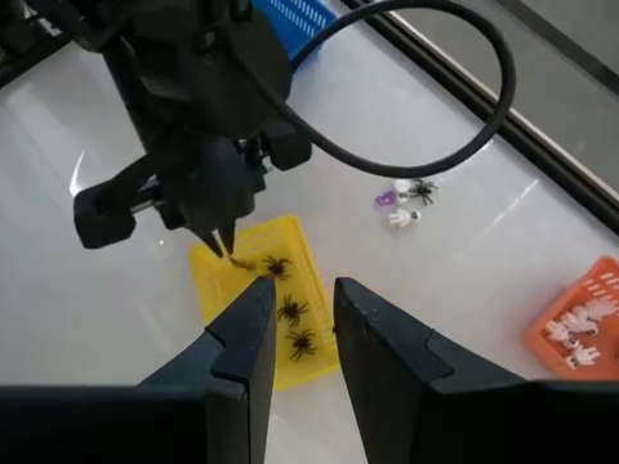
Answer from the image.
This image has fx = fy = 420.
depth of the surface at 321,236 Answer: Roughly 46.9 cm.
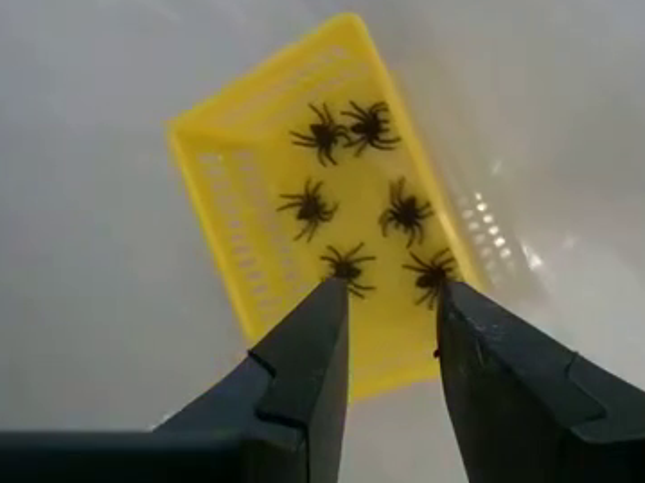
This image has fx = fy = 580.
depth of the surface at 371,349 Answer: Roughly 30.7 cm.
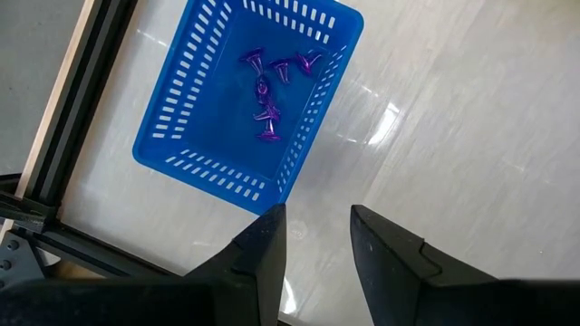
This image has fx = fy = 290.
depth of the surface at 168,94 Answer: Roughly 20.7 cm.
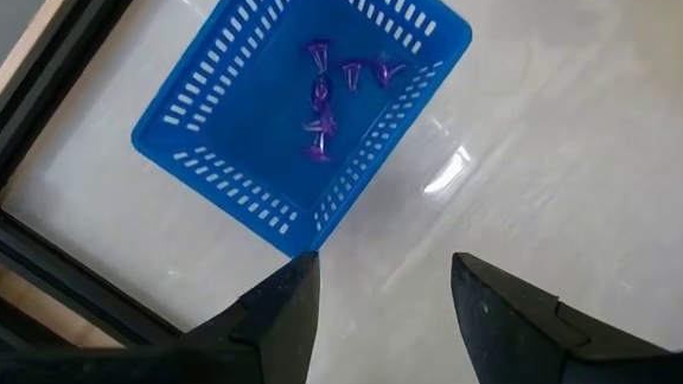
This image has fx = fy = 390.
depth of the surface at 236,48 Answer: Roughly 22.0 cm.
